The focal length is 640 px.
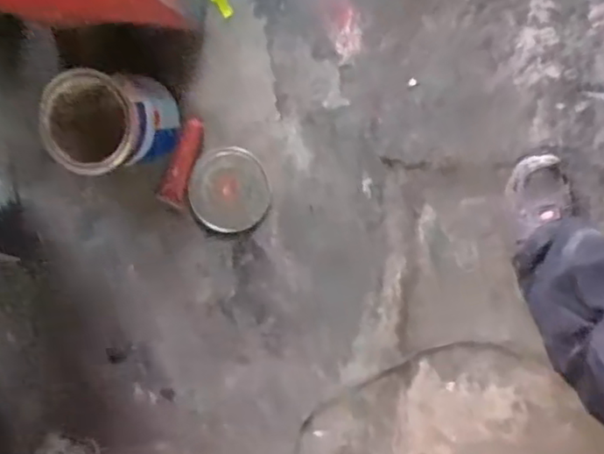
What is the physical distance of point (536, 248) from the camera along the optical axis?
1071 millimetres

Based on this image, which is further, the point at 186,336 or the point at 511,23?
the point at 186,336

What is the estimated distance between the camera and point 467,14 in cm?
108.3

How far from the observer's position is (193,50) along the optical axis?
113.4 centimetres

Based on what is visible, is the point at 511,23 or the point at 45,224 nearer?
the point at 511,23

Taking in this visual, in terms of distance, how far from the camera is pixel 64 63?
1.16 meters

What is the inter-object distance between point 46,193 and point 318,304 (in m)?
0.56

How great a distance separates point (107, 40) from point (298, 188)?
0.43 meters

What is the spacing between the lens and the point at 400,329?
3.912ft

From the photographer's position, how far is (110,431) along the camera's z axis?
131.2 cm

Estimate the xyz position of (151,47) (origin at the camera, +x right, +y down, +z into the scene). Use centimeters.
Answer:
(-26.6, -31.5, 113.0)

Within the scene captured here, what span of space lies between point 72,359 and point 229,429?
34.5 cm

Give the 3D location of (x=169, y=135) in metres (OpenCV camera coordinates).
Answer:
(-0.235, -0.162, 1.136)

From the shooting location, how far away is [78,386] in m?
1.28

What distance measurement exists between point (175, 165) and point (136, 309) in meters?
0.29

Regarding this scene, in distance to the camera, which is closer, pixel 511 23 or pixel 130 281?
pixel 511 23

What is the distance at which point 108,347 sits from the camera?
1274mm

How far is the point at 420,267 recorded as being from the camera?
3.877 ft

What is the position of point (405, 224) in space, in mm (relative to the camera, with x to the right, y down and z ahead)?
(189, -4, 1170)

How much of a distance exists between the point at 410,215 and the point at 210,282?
39.1 centimetres

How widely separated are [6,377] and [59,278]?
203mm
